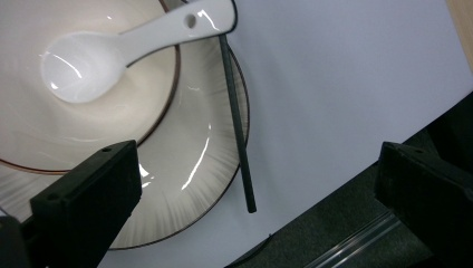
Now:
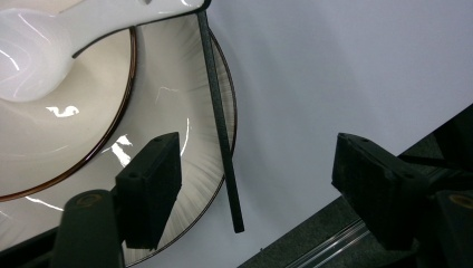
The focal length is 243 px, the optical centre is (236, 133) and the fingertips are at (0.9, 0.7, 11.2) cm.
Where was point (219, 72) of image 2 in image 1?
[235, 78]
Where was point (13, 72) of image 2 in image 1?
[76, 79]
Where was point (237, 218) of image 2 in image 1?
[250, 199]
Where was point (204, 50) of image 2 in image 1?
[224, 61]
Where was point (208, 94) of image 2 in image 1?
[226, 96]
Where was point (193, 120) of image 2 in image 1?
[213, 119]
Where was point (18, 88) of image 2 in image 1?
[78, 92]
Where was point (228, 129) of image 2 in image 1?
[242, 125]
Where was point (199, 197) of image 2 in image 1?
[218, 183]
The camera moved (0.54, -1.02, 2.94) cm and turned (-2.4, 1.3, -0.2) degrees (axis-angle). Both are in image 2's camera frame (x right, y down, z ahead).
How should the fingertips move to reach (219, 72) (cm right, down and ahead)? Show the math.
In image 1: (235, 78)
Lens distortion: small
With the camera's turn undone = (235, 78) rotated by (2.4, -1.3, 0.2) degrees = (230, 67)
Shift in x = 230 - 219 = 11 px
Pixels from centre = 230 - 236 = -6 px
Depth = (focal length · move right - pixels from centre · move ahead) / shift = (243 · 0.54 - (-6) · 2.94) / 11 = (131.22 - (-17.64)) / 11 = 148.86 / 11 = 13.5 cm
Right of the camera = (x - centre x) · depth / focal length = (219 - 236) · 13.5 / 243 = -0.9 cm
Down from the camera = (y - centre y) · depth / focal length = (72 - 133) · 13.5 / 243 = -3.4 cm
Offset = (right, down, depth) - fingertips = (-0.9, -3.4, 13.5) - (0.9, 0.7, 11.2) = (-1.8, -4.1, 2.3) cm
If I closed now, would that point be between the fingertips? no
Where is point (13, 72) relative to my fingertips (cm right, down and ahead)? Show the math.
In image 1: (76, 79)
Lens distortion: small
With the camera's turn undone = (76, 79) rotated by (2.4, -1.3, 0.2) degrees = (66, 67)
Shift in x = 66 - 13 = 53 px
Pixels from centre = 66 - 236 = -170 px
Depth = (focal length · move right - pixels from centre · move ahead) / shift = (243 · 0.54 - (-170) · 2.94) / 53 = (131.22 - (-499.8)) / 53 = 631.02 / 53 = 11.9 cm
Right of the camera = (x - centre x) · depth / focal length = (13 - 236) · 11.9 / 243 = -10.9 cm
Down from the camera = (y - centre y) · depth / focal length = (72 - 133) · 11.9 / 243 = -3.0 cm
Offset = (right, down, depth) - fingertips = (-10.9, -3.0, 11.9) - (0.9, 0.7, 11.2) = (-11.8, -3.7, 0.7) cm
If I closed now, would that point be between the fingertips? no
